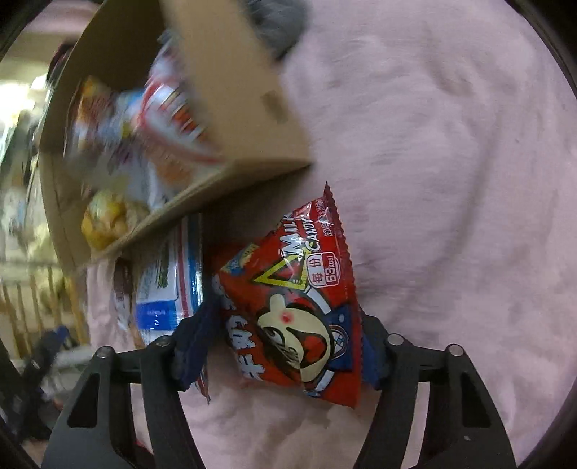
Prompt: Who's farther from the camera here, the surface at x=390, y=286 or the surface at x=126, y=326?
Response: The surface at x=126, y=326

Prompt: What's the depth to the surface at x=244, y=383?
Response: Approx. 13.1 cm

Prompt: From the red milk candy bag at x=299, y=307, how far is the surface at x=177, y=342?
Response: Approx. 4.9 cm

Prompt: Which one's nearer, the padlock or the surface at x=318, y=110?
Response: Not in view

